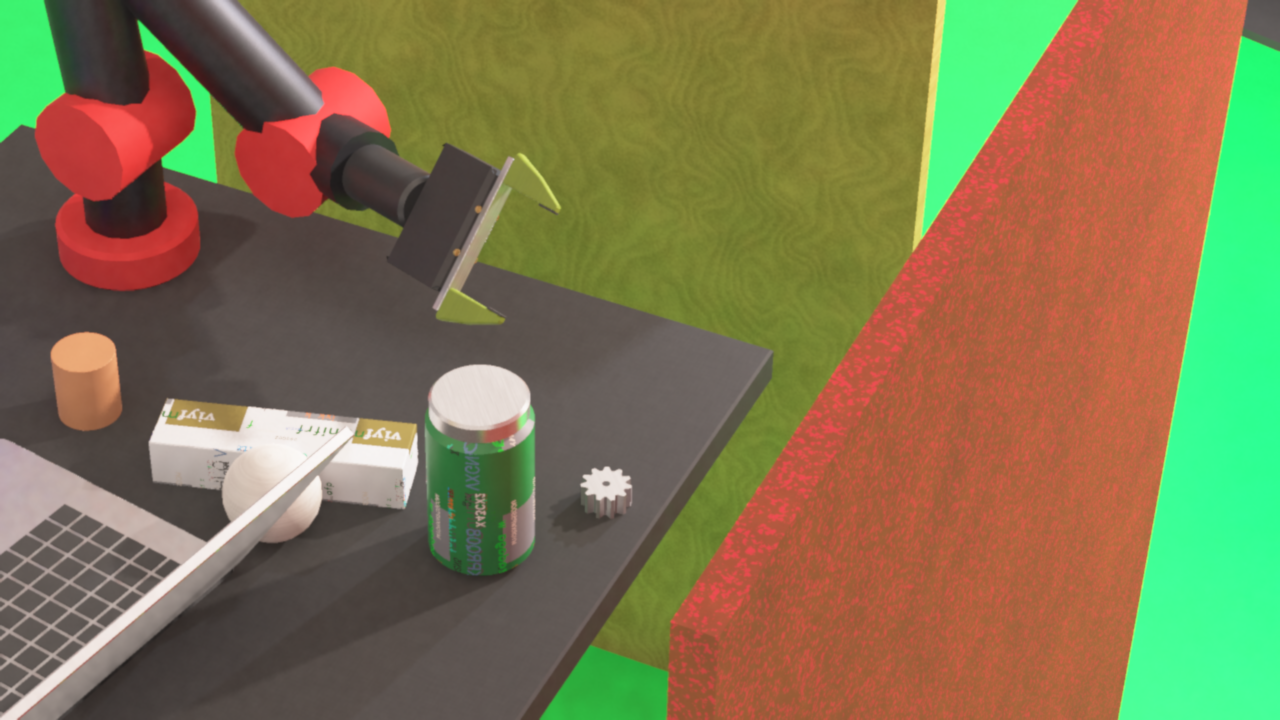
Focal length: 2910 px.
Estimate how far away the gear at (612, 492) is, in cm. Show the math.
Physical span: about 3.4 cm
Edge pixels: (581, 491), (630, 494)
Apparent span = sqrt((630 - 581)^2 + (494 - 491)^2) = 49 px
Distance = focal length * physical span / apparent span = 2910 * 3.4 / 49 = 201.9 cm
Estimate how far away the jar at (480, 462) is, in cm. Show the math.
Physical span: about 14.4 cm
Edge pixels: (480, 365), (480, 575)
Apparent span = 575 - 365 = 210 px
Distance = focal length * physical span / apparent span = 2910 * 14.4 / 210 = 199.5 cm
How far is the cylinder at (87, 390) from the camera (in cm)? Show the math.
Physical span: about 6.9 cm
Edge pixels: (80, 333), (92, 429)
Apparent span = sqrt((92 - 80)^2 + (429 - 333)^2) = 97 px
Distance = focal length * physical span / apparent span = 2910 * 6.9 / 97 = 207.0 cm
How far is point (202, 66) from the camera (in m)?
2.11
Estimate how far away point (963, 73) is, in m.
3.70
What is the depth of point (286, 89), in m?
2.14
